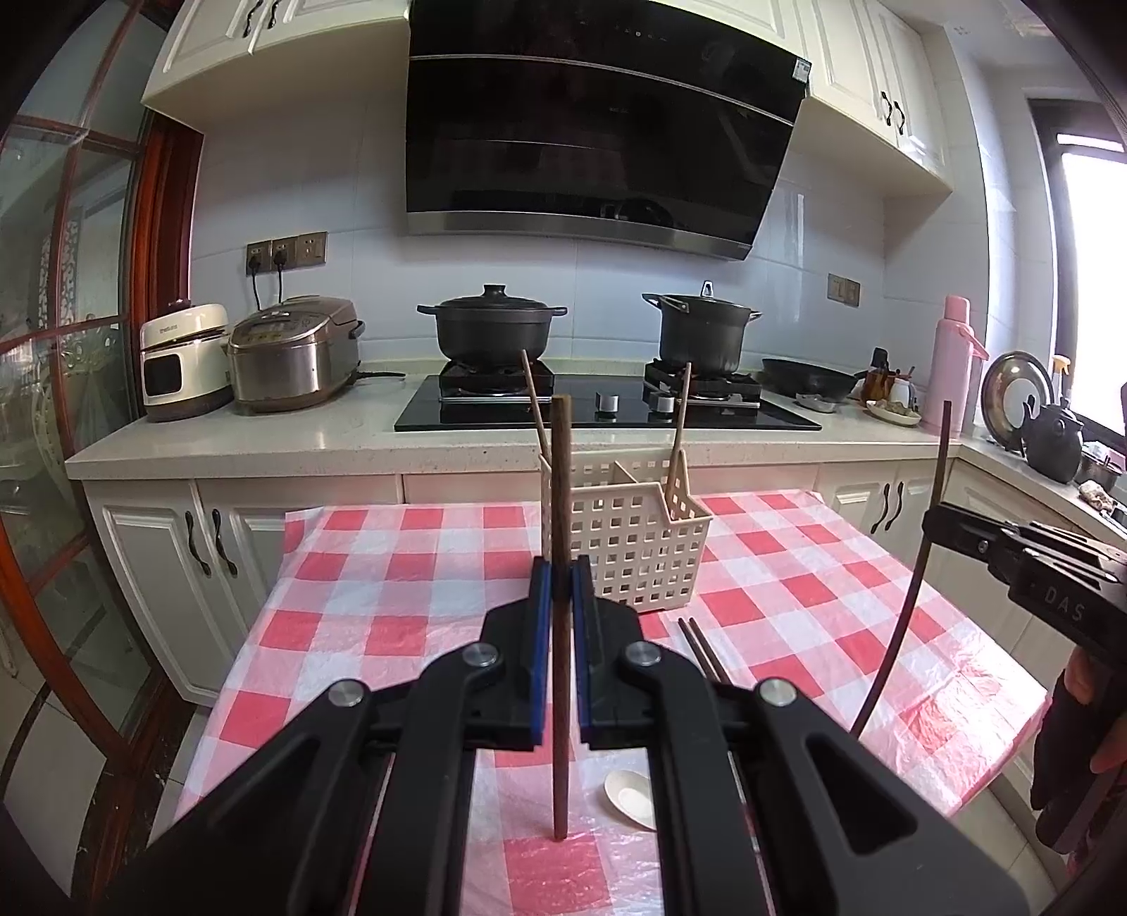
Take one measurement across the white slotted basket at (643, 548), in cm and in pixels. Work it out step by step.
Actual span: about 16.1 cm
Edge pixels: (640, 611), (641, 449)
Span in the image = sqrt((641 - 640)^2 + (611 - 449)^2) = 162 px
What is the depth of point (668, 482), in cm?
43.8
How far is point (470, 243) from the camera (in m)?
1.013
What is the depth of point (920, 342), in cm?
111.4
